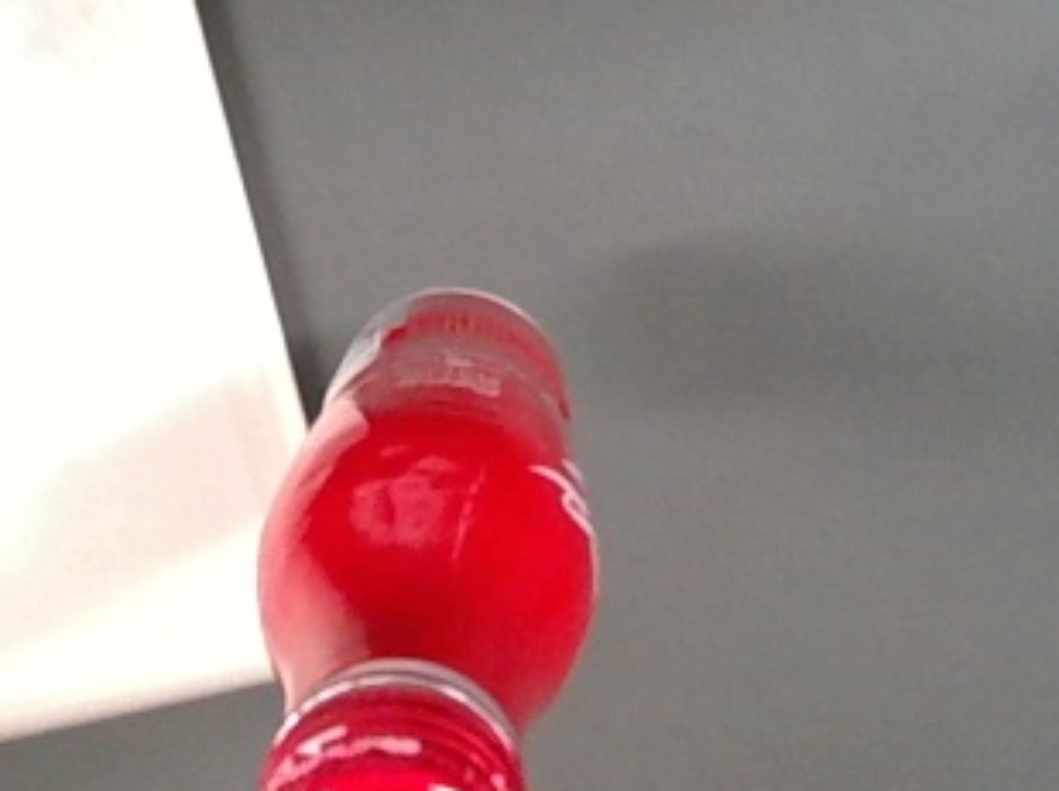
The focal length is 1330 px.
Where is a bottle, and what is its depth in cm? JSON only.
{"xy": [430, 529], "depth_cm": 17.8}
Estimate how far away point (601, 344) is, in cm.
41.6
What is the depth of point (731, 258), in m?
0.41
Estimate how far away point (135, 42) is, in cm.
37.9
